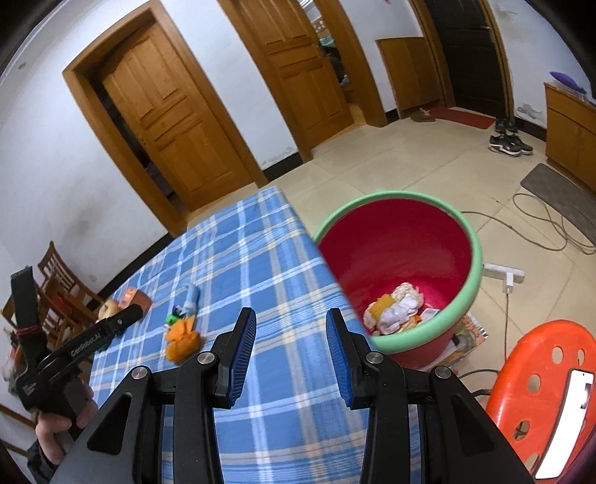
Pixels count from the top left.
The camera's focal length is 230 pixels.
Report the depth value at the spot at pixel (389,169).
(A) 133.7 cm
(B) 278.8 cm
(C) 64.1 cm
A
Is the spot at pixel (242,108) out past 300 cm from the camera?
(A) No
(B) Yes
A
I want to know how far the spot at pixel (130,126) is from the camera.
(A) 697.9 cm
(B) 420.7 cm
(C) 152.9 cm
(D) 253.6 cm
C
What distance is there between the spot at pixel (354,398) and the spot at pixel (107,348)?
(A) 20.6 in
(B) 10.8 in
A
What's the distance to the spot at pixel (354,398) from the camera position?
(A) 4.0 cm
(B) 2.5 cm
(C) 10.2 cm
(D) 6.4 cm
D
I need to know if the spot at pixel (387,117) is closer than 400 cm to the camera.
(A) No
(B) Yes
B
